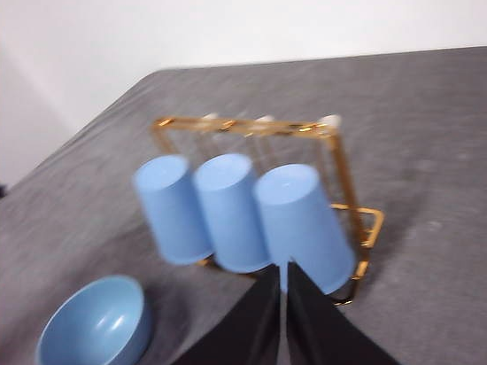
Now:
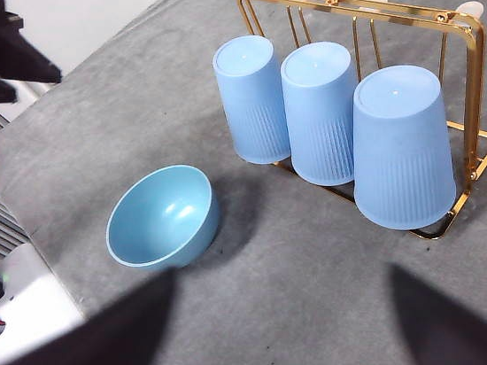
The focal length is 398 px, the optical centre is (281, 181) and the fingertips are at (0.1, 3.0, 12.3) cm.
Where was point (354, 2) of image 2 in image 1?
[246, 123]
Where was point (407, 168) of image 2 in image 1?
[308, 242]
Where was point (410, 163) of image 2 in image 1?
[309, 238]
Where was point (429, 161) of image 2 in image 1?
[323, 234]
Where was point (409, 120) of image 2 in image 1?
[299, 203]
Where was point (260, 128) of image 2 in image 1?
[184, 230]
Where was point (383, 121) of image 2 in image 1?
[281, 207]
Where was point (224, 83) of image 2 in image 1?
[146, 197]
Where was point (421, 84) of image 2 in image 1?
[304, 176]
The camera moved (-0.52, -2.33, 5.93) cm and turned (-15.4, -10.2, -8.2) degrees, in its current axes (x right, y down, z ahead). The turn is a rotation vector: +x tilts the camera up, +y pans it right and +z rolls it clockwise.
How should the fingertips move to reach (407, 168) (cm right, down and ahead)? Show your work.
In image 1: (308, 242)
Lens distortion: small
Corrected for the turn = (308, 242) rotated by (15.4, 10.2, 8.2) degrees = (379, 143)
Disparity in x = 379 - 407 = -28 px
Pixels from centre = 379 - 281 = 98 px
Depth = (focal length * move right - pixels from centre * move ahead) / disparity = (398 * (-0.52) - 98 * 5.93) / (-28) = (-206.96 - 581.14) / (-28) = -788.1 / (-28) = 28.1 cm
Right of the camera = (x - centre x) * depth / focal length = (407 - 281) * 28.1 / 398 = 8.9 cm
Down from the camera = (y - centre y) * depth / focal length = (168 - 181) * 28.1 / 398 = -0.9 cm
From the fingertips = (right, down, depth) - fingertips = (8.9, -0.9, 28.1) - (0.1, 3.0, 12.3) = (8.8, -3.9, 15.8) cm
Is that point where the fingertips would close? no
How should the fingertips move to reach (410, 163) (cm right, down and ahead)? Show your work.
In image 1: (309, 238)
Lens distortion: small
Corrected for the turn = (309, 238) rotated by (15.4, 10.2, 8.2) degrees = (381, 139)
Disparity in x = 381 - 410 = -29 px
Pixels from centre = 381 - 281 = 100 px
Depth = (focal length * move right - pixels from centre * move ahead) / disparity = (398 * (-0.52) - 100 * 5.93) / (-29) = (-206.96 - 593) / (-29) = -799.96 / (-29) = 27.6 cm
Right of the camera = (x - centre x) * depth / focal length = (410 - 281) * 27.6 / 398 = 8.9 cm
Down from the camera = (y - centre y) * depth / focal length = (163 - 181) * 27.6 / 398 = -1.2 cm
From the fingertips = (right, down, depth) - fingertips = (8.9, -1.2, 27.6) - (0.1, 3.0, 12.3) = (8.8, -4.2, 15.3) cm
Is that point where the fingertips would close? no
